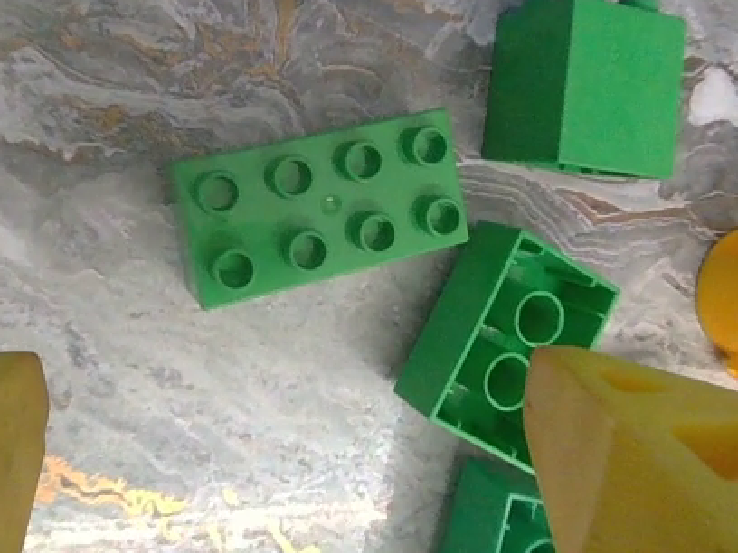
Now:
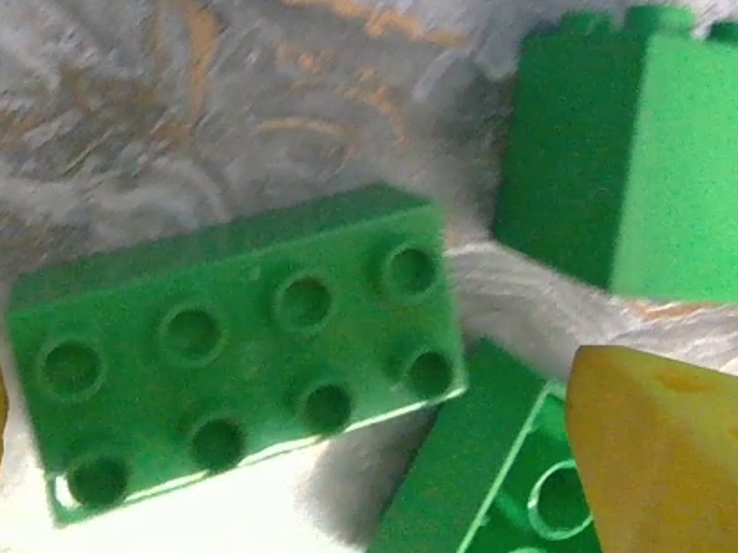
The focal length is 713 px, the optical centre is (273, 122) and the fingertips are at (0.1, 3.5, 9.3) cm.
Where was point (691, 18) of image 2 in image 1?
out of view
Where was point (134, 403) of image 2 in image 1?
[258, 220]
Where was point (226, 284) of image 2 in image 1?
[314, 149]
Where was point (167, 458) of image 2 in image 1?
[277, 260]
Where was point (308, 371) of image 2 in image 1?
[367, 209]
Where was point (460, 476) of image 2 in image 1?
[464, 303]
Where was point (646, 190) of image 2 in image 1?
[578, 95]
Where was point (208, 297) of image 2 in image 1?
[304, 155]
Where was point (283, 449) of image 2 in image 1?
[350, 268]
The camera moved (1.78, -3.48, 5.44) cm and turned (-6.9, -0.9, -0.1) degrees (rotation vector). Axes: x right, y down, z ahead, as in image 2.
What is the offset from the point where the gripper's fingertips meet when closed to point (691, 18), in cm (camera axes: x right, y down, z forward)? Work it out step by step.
Same point in image 1: out of view, so can't triangulate
Depth by eye ≈ 10.6 cm
Right of the camera = (x - centre x) * depth / focal length = (691 - 273) * 10.6 / 713 = 6.2 cm
Down from the camera = (y - centre y) * depth / focal length = (18 - 122) * 10.6 / 713 = -1.5 cm
From the fingertips = (right, down, depth) - fingertips = (6.2, -1.5, 10.6) - (0.1, 3.5, 9.3) = (6.1, -5.0, 1.3) cm
Between the fingers? no
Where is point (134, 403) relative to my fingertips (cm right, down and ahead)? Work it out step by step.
Same point in image 1: (258, 220)
Lens distortion: small
Without the rotation = (258, 220) rotated by (6.9, 0.9, 0.1) degrees = (269, 133)
Disparity in y = 133 - 403 = -270 px
Pixels from centre = 133 - 122 = 11 px
Depth = (focal length * move down - pixels from centre * move ahead) / disparity = (713 * (-3.48) - 11 * 5.44) / (-270) = (-2481.24 - 59.84) / (-270) = -2541.08 / (-270) = 9.4 cm
Right of the camera = (x - centre x) * depth / focal length = (134 - 273) * 9.4 / 713 = -1.8 cm
Down from the camera = (y - centre y) * depth / focal length = (403 - 122) * 9.4 / 713 = 3.7 cm
From the fingertips = (right, down, depth) - fingertips = (-1.8, 3.7, 9.4) - (0.1, 3.5, 9.3) = (-1.9, 0.2, 0.1) cm
Between the fingers? yes
